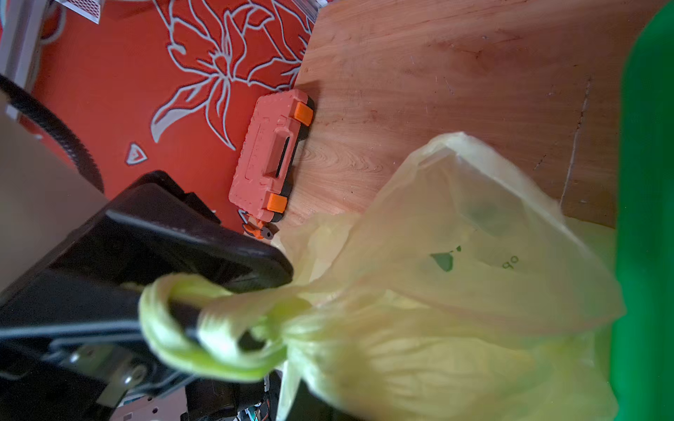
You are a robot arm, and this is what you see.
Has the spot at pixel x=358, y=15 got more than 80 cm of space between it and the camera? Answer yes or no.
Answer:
No
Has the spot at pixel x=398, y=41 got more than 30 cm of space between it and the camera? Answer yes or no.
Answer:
Yes
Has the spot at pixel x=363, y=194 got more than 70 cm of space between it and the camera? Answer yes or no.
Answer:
No
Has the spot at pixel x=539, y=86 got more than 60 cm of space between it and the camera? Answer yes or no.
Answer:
No
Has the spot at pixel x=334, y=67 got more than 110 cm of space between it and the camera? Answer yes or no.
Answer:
No
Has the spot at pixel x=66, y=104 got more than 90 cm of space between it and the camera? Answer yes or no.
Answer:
No
